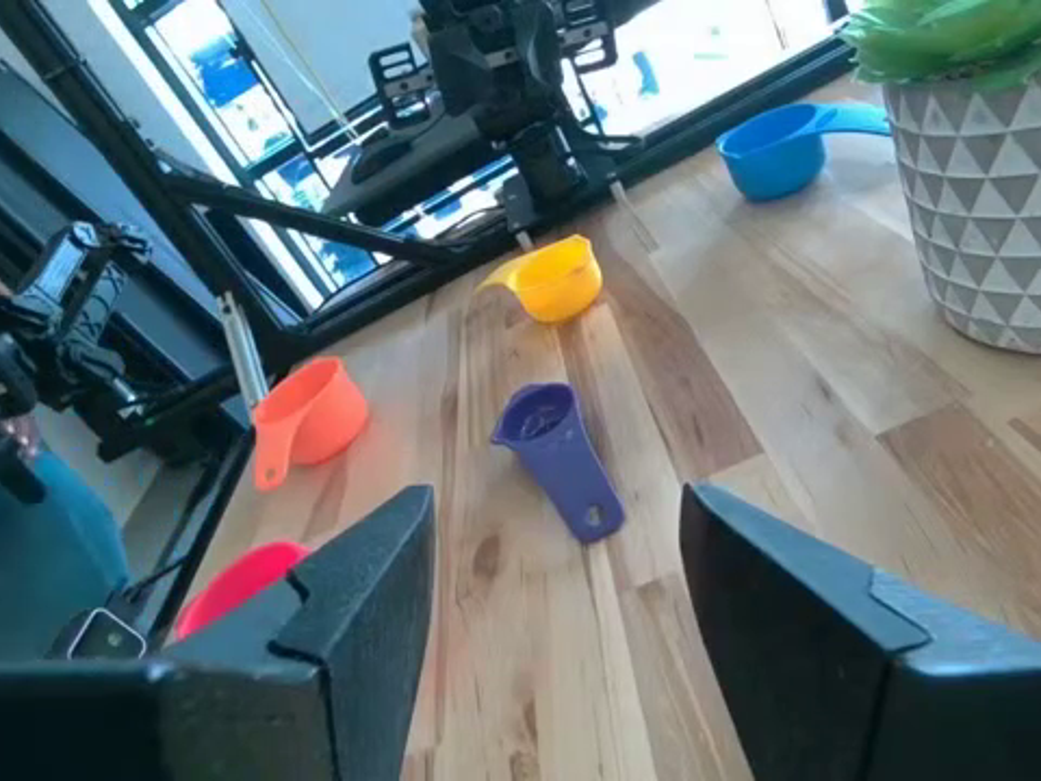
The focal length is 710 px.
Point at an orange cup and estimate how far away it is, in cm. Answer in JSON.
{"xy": [315, 411], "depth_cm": 55.7}
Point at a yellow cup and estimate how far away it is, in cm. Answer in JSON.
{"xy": [551, 278], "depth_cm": 58.7}
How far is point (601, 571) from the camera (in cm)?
33.3
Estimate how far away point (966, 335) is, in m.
0.33
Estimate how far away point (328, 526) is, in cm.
49.1
